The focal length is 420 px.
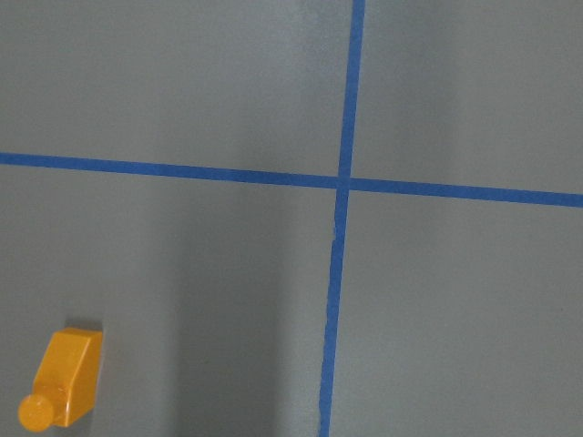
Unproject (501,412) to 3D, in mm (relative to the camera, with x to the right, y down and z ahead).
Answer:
(163, 153, 328)

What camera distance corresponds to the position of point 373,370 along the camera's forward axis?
33.5cm

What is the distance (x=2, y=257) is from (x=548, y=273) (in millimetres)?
448

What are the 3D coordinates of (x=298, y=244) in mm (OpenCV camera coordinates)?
(5, 22, 341)

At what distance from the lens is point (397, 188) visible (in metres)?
0.336

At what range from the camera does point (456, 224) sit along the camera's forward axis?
13.09 inches

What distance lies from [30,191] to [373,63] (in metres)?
0.306

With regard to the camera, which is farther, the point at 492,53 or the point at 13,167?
the point at 13,167

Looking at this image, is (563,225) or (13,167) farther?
(13,167)

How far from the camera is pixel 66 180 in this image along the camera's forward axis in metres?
0.356

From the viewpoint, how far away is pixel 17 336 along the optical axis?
0.355 metres

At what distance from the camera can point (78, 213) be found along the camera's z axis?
354 millimetres

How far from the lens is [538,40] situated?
331mm

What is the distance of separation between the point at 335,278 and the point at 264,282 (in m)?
0.058

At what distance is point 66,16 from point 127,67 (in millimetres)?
72

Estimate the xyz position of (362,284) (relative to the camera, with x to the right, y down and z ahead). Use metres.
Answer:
(0.055, 0.054, 0.336)

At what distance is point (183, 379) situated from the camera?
1.131 feet

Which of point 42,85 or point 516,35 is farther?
point 42,85

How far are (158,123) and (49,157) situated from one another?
0.098 meters

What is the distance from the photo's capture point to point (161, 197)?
35.0cm

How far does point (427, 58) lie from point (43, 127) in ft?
1.067
